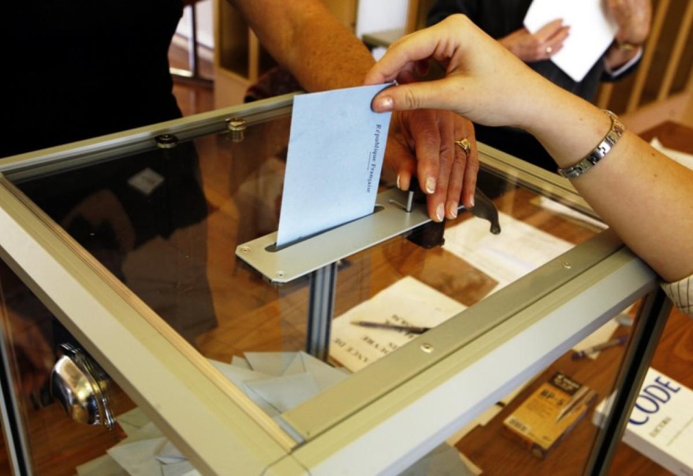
Work out how far the spot at pixel x=259, y=153 is from the camera's viewpoint. Use meters. Answer in a sentence.
That's 1.6 m.

Work out how far the ballpoint pen located at x=391, y=326 is from the camera's viewpoint. Use meters. Answer in a sentence.
That's 1.4 m.

Work out how far the spot at pixel x=516, y=337 is from the camera's viewpoint. Use meters. Answer in a sentence.
That's 1.2 m.

Work out how far the spot at pixel x=662, y=183 is from the camera's viewpoint. Use meters. Answer in a sentence.
That's 1.4 m.

Work out how far the spot at pixel x=424, y=355 is from the camera's viewpoint. Use meters. Answer in a sentence.
That's 1.2 m.

I'm wondering how far the ballpoint pen located at x=391, y=326 is from the spot at pixel x=662, y=183. Use meters. Tell me briefly.
Estimated: 0.4 m.

